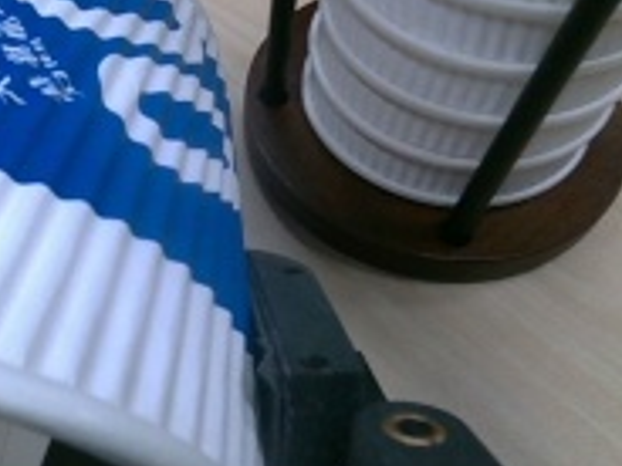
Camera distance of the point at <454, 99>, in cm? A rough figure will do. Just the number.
17
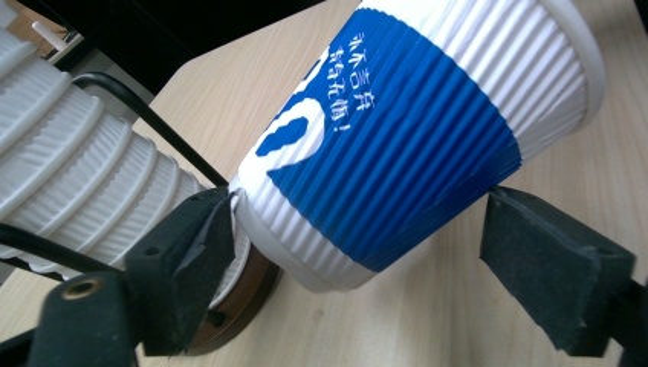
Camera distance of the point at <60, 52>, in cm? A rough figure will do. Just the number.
142
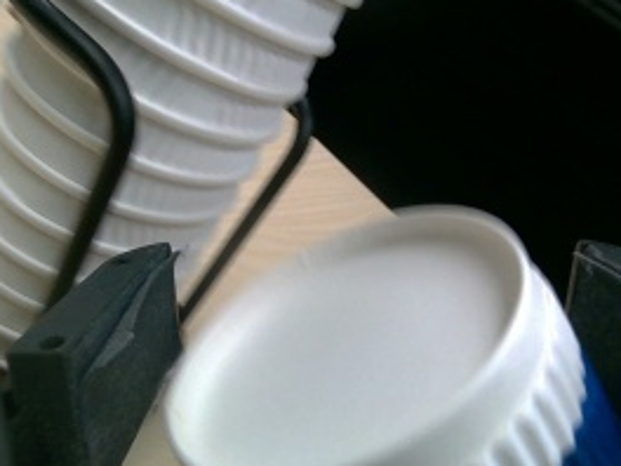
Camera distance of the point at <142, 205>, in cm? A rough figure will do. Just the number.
14
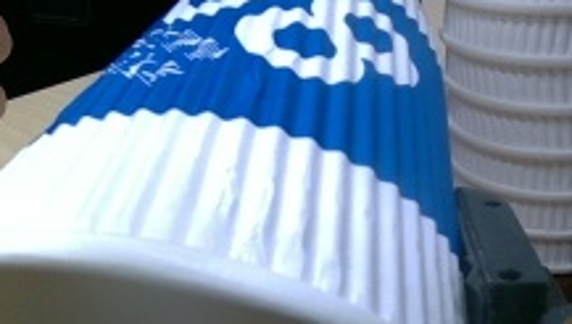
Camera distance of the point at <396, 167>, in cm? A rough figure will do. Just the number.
8
